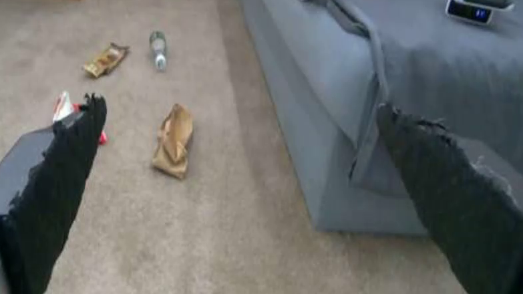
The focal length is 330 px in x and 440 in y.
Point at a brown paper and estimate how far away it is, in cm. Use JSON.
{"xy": [174, 141], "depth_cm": 75.4}
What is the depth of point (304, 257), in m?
0.599
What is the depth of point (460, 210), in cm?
8.4
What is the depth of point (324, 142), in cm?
60.5
